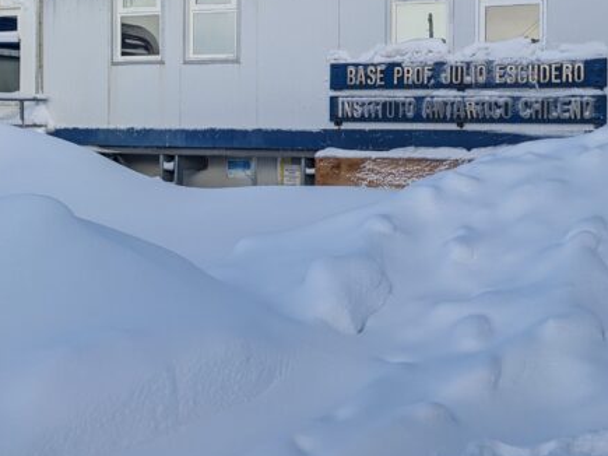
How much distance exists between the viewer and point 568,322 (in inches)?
195

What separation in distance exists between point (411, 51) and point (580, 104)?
1988 mm

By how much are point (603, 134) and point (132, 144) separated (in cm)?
653

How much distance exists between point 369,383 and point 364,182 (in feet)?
18.9

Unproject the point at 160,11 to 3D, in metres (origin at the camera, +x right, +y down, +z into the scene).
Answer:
(-1.76, -2.66, 11.83)

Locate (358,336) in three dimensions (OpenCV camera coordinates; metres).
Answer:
(0.31, 0.59, 5.35)

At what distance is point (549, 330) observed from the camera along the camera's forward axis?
492cm

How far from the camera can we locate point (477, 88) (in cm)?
979

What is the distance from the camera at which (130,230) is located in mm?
7932

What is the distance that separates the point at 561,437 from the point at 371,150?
6479 mm

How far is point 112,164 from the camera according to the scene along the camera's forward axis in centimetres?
1001

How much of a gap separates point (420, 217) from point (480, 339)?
1774 millimetres

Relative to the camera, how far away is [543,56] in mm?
9469

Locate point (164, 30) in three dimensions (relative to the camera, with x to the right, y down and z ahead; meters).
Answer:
(-1.70, -2.44, 11.81)

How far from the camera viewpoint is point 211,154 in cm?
1230

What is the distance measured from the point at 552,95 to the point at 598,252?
411 centimetres

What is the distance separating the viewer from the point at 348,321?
5.43 metres

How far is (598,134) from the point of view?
7.72m
